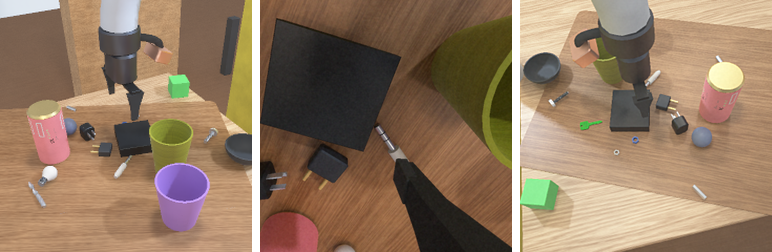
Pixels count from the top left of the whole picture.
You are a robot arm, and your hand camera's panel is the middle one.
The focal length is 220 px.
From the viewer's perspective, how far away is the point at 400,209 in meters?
0.25

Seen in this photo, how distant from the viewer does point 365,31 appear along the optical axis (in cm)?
17.6

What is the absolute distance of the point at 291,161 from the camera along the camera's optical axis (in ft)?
0.68

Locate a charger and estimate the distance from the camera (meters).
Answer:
(326, 165), 0.197 meters

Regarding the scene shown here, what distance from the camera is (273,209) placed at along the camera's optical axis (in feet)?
0.74

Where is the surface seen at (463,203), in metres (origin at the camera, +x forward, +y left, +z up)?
(0.261, -0.077, -0.083)

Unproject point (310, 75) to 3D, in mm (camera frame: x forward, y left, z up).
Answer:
(158, 57, 37)

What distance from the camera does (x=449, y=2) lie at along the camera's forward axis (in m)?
0.18

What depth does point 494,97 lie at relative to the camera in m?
0.20

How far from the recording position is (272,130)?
190 millimetres

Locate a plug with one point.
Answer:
(389,144)

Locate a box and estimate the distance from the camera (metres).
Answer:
(325, 85), 0.163 metres

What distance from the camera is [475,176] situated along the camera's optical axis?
24.9 centimetres
